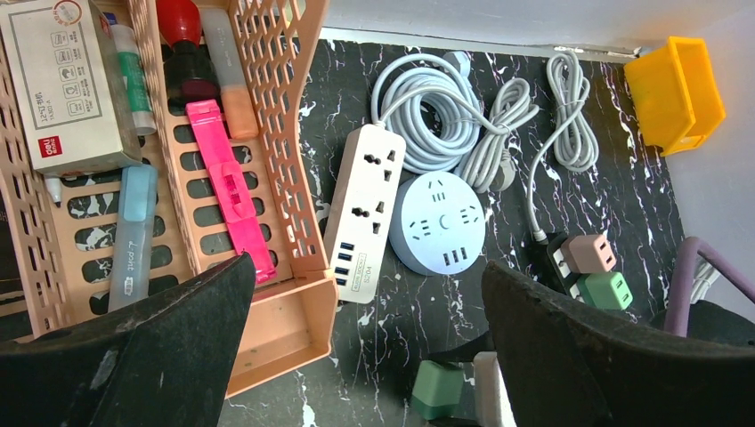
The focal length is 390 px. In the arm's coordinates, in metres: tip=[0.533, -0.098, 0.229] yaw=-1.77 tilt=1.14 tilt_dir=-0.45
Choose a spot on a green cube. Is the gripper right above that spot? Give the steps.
Green cube: at (604, 288)
Going straight down, the gripper lands at: (252, 279)
Gap right in the image ≈ 0.384 m
Gap up in the image ≈ -0.007 m
Image right, in the arm's axes = (cos(yaw), sin(yaw)) = (cos(-1.77), sin(-1.77)) = (-0.198, -0.980)
Image up, in the arm's axes = (-sin(yaw), cos(yaw)) = (0.980, -0.198)
Move = gap right × image right + gap up × image up = 0.384 × (-0.198, -0.980) + (-0.007) × (0.980, -0.198) = (-0.083, -0.375) m
New position = tip + move = (0.533, -0.098) + (-0.083, -0.375) = (0.450, -0.473) m
Length of the move = √((-0.083)² + (-0.375)²) = 0.384 m
Lined up (within 0.02 m)? 0.384 ≥ 0.02, so no
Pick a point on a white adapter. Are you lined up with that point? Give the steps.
White adapter: at (357, 227)
Going straight down, the gripper lands at: (252, 279)
Gap right in the image ≈ 0.080 m
Gap up in the image ≈ 0.046 m
Image right, in the arm's axes = (cos(yaw), sin(yaw)) = (cos(-1.77), sin(-1.77)) = (-0.198, -0.980)
Image up, in the arm's axes = (-sin(yaw), cos(yaw)) = (0.980, -0.198)
Move = gap right × image right + gap up × image up = 0.080 × (-0.198, -0.980) + 0.046 × (0.980, -0.198) = (0.029, -0.088) m
New position = tip + move = (0.533, -0.098) + (0.029, -0.088) = (0.562, -0.186) m
Length of the move = √(0.029² + (-0.088)²) = 0.093 m
Lined up (within 0.02 m)? 0.093 ≥ 0.02, so no
